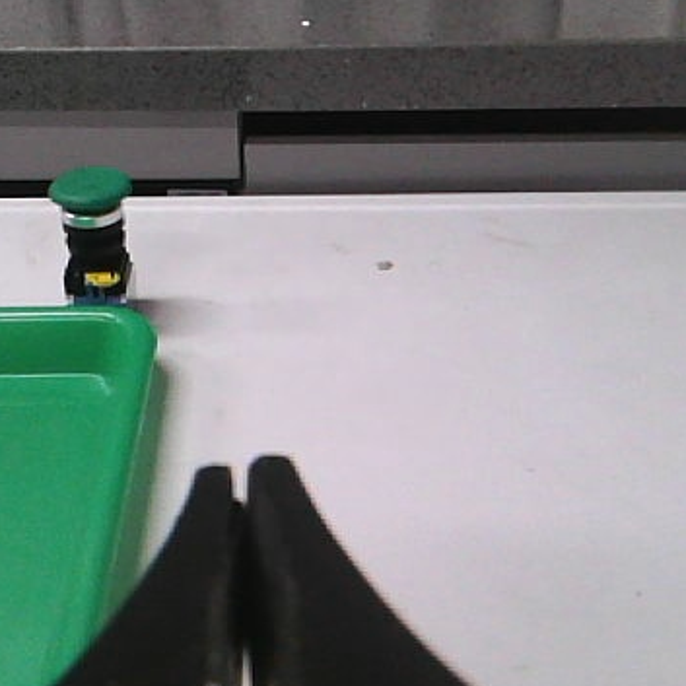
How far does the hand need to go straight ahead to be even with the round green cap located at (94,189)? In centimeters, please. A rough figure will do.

about 33 cm

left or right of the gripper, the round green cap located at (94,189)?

left

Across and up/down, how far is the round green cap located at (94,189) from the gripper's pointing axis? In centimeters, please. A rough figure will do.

left 7 cm, down 5 cm

